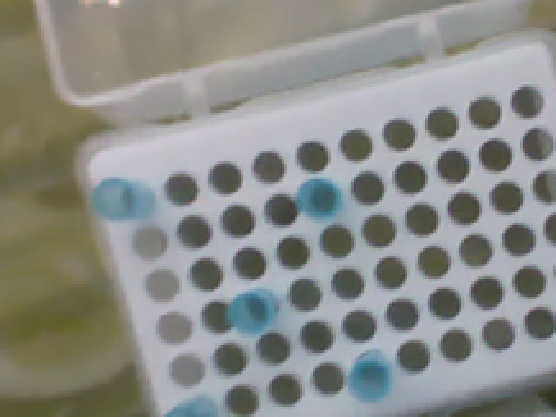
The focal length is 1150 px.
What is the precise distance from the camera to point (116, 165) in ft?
0.921

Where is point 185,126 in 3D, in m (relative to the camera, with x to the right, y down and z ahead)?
(-0.021, -0.019, 0.284)

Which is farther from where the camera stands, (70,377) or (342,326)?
(70,377)

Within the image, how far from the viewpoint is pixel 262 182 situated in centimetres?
27.5

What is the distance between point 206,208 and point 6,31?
97mm

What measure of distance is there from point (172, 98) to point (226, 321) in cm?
7.2

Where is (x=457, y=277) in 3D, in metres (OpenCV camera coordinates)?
(0.042, 0.016, 0.270)

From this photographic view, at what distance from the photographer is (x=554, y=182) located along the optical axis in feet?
0.887

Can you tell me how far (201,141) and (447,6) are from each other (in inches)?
3.57

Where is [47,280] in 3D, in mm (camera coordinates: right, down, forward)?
(-63, 20, 337)

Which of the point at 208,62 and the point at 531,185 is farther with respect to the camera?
the point at 208,62

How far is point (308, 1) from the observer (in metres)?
0.329

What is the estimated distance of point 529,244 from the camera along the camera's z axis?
0.270 meters

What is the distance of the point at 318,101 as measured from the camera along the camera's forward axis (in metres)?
0.277

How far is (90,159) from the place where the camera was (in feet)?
0.930

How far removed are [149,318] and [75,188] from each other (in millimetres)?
72

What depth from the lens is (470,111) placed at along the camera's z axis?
273mm

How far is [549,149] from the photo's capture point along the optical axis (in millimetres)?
272

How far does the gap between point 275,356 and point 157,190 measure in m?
0.047
